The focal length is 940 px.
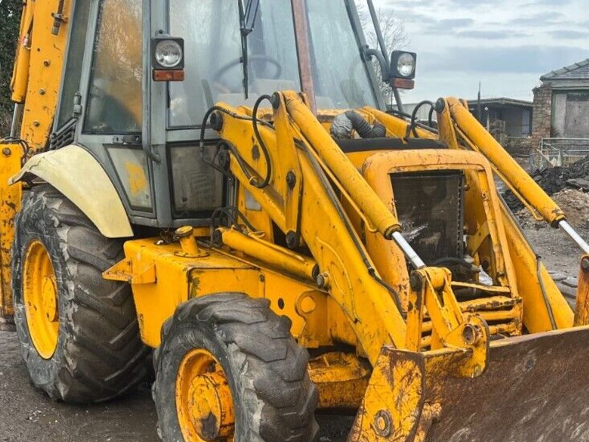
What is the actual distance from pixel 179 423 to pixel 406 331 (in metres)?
1.39

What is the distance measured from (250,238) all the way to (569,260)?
28.9ft

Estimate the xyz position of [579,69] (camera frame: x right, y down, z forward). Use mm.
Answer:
(8199, -4358, 26668)

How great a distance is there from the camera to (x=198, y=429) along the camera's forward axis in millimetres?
4350

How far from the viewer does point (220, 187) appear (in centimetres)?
513

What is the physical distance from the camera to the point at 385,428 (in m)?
3.04

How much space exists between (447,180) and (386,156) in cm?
38

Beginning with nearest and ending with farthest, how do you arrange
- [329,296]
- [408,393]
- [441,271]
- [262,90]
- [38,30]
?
[408,393] → [441,271] → [329,296] → [262,90] → [38,30]

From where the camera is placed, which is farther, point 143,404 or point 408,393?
point 143,404

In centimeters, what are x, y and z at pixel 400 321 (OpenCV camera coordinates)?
(42, 40, 369)

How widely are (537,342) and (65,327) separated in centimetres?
312

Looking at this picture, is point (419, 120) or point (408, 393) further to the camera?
point (419, 120)

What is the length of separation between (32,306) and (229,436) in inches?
99.2

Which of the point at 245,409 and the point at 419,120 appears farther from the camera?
the point at 419,120

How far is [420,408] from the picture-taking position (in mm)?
2928

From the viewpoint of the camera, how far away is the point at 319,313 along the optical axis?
4360 millimetres

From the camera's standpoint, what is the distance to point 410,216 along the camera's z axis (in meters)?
4.29

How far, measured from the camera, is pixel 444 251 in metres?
4.36

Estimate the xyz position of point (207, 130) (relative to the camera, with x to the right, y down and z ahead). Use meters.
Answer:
(-0.44, -0.47, 5.02)

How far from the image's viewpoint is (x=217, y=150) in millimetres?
5009

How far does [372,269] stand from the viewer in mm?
3848

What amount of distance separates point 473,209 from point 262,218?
41.0 inches

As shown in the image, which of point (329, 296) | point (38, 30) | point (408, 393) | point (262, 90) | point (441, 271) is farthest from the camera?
point (38, 30)
